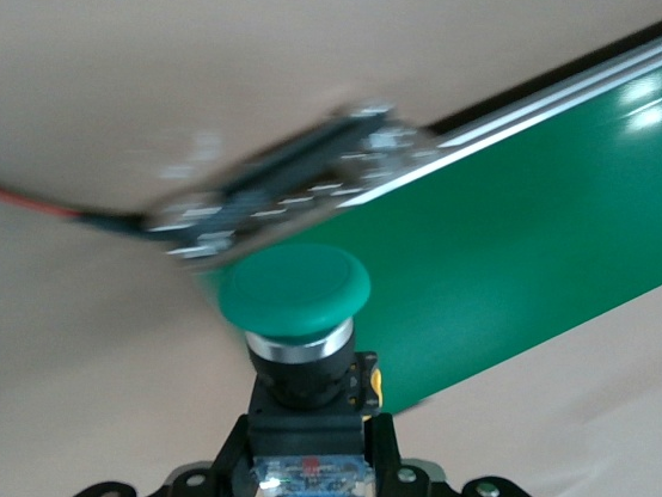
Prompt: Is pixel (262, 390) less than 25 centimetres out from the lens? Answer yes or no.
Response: yes

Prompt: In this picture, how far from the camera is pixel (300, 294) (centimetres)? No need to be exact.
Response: 11 centimetres

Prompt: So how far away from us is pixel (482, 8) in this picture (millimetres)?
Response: 256 millimetres

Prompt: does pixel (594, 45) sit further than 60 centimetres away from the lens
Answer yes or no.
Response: no

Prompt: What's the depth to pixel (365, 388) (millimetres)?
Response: 129 millimetres

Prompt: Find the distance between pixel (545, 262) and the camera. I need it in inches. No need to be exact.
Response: 10 inches

